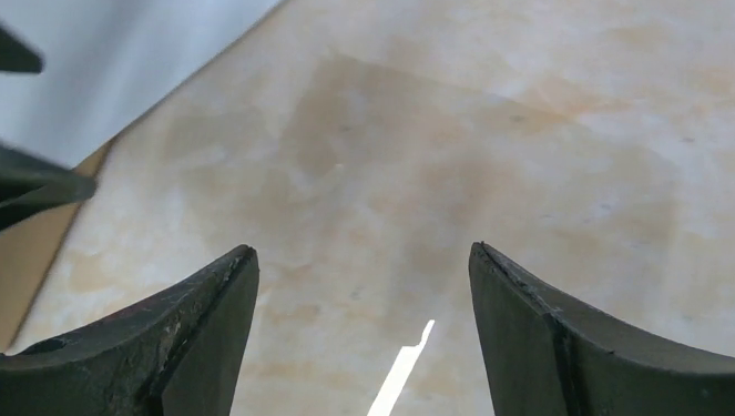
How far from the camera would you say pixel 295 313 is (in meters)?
0.287

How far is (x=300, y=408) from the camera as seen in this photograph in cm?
27.9

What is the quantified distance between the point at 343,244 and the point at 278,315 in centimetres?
5.8

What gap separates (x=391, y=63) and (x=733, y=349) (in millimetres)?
234

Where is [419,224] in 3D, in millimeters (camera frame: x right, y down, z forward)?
(30, 9, 275)

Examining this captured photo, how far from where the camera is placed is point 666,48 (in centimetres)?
25.2

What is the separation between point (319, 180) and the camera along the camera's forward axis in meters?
0.293

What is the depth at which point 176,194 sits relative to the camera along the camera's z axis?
316 millimetres

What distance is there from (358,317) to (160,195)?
0.512 ft

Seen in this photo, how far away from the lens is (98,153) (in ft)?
1.090

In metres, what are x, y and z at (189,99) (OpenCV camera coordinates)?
(-0.121, -0.074, 0.323)

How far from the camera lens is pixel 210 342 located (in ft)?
0.350

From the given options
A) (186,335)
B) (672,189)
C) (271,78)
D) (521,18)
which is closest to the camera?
(186,335)

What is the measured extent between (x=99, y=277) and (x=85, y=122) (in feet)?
0.359

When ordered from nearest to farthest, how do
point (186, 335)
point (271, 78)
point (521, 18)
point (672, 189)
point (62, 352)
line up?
point (62, 352), point (186, 335), point (672, 189), point (521, 18), point (271, 78)

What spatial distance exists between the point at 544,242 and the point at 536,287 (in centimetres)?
16.1

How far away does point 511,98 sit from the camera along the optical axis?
10.64 inches

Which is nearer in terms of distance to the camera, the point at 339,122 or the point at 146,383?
the point at 146,383

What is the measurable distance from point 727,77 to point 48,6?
457mm

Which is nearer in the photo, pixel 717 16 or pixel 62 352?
pixel 62 352

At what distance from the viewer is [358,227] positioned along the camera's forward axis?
28.3 cm

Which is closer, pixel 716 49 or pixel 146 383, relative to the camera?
pixel 146 383

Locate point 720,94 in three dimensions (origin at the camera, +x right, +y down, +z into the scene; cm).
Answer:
(18.5, -5.9, 24.3)
